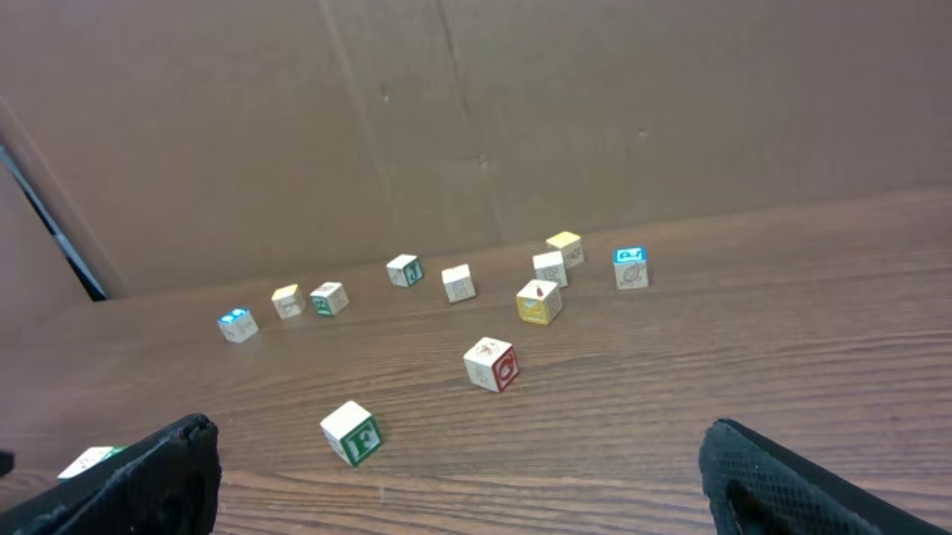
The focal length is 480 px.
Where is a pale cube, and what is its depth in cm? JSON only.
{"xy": [351, 431], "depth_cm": 34.8}
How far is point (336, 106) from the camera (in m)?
0.61
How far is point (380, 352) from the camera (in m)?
0.49
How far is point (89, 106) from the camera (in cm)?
73.0
